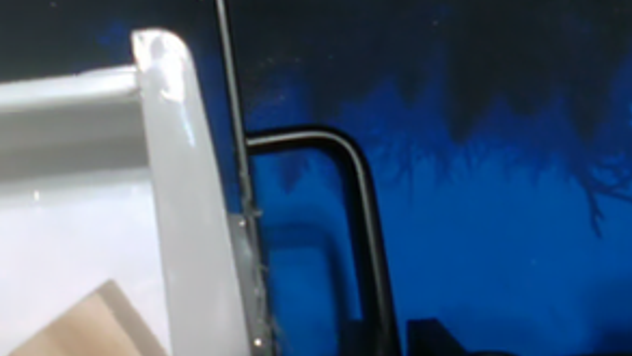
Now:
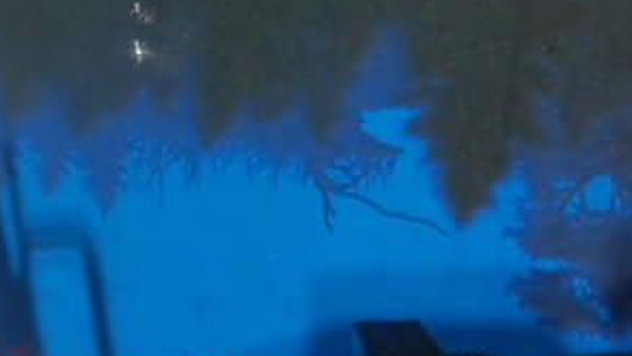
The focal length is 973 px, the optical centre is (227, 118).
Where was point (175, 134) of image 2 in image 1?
[425, 128]
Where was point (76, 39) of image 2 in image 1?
[319, 26]
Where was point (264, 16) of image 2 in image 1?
[521, 2]
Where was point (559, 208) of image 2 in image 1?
out of view
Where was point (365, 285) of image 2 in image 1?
out of view
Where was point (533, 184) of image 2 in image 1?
out of view
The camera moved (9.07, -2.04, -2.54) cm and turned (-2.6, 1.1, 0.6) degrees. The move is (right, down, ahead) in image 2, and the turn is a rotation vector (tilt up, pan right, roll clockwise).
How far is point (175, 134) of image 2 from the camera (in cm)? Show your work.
In image 1: (425, 128)
Lens distortion: small
Corrected for the turn = (425, 128) rotated by (2.6, -1.1, -0.6) degrees = (406, 82)
Shift in x = 406 − 175 = 231 px
Pixels from centre = 406 − 227 = 179 px
Depth = (focal length × move right − pixels from centre × move ahead) / shift = (973 × 9.07 − 179 × (-2.54)) / 231 = (8825.11 − (-454.66)) / 231 = 9279.77 / 231 = 40.2 cm
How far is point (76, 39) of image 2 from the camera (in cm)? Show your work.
In image 1: (319, 26)
Lens distortion: small
Corrected for the turn = (319, 26) rotated by (2.6, -1.1, -0.6) degrees = (299, -19)
Shift in x = 299 − 76 = 223 px
Pixels from centre = 299 − 227 = 72 px
Depth = (focal length × move right − pixels from centre × move ahead) / shift = (973 × 9.07 − 72 × (-2.54)) / 223 = (8825.11 − (-182.88)) / 223 = 9007.99 / 223 = 40.4 cm
